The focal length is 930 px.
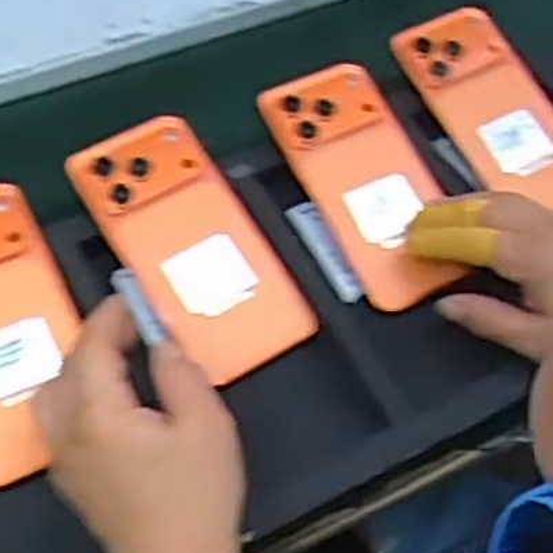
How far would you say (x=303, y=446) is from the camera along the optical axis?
485 mm

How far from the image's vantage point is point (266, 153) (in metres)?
0.59

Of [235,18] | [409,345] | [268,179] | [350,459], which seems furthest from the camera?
[235,18]

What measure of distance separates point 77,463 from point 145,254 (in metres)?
0.16

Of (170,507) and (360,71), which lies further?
(360,71)

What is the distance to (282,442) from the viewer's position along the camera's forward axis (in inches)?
19.12

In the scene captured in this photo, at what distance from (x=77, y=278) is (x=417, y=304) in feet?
0.66

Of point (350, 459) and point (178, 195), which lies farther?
point (178, 195)

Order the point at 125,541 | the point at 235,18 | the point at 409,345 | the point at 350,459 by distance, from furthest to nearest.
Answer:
the point at 235,18
the point at 409,345
the point at 350,459
the point at 125,541

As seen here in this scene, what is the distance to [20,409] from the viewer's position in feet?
1.59

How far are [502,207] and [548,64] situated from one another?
192mm

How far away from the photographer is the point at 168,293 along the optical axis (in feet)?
1.74

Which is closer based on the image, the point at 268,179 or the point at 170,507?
the point at 170,507

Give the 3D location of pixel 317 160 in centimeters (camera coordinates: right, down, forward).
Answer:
(2.6, -7.3, 58.3)

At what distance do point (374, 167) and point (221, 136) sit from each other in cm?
13.5

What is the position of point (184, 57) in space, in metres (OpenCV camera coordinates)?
(-0.067, -0.158, 0.671)

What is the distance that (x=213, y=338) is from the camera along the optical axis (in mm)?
525

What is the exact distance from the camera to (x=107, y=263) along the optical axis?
547mm

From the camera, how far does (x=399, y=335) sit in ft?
1.76

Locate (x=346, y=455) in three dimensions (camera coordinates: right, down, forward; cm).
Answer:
(3.7, 9.3, 48.2)

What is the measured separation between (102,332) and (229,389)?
3.83 inches

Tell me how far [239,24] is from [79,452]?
389 mm

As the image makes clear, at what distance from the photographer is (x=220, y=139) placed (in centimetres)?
66.6
